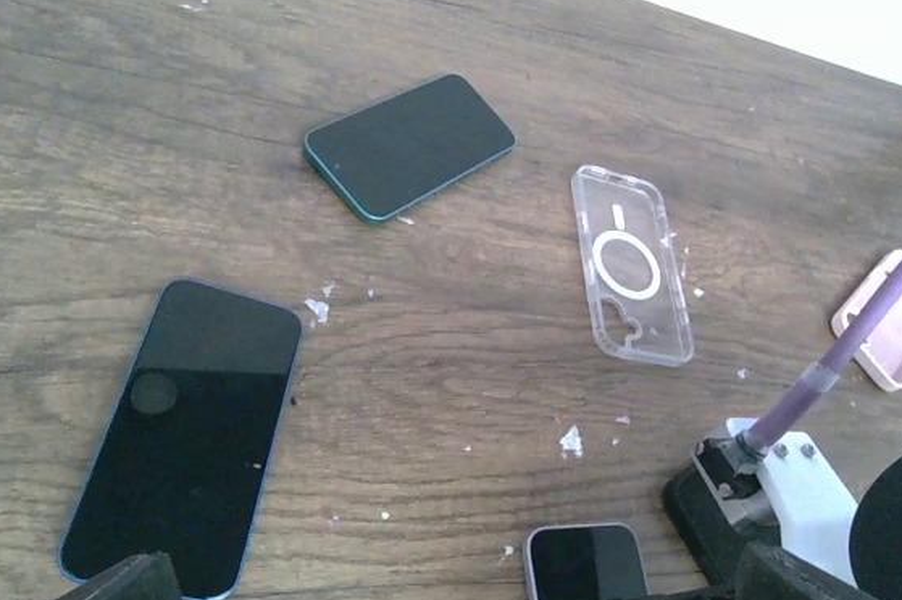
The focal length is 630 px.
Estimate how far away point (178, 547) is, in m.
0.27
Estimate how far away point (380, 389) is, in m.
0.34
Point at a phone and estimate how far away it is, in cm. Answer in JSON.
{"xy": [176, 478], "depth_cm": 27.7}
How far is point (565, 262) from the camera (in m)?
0.43
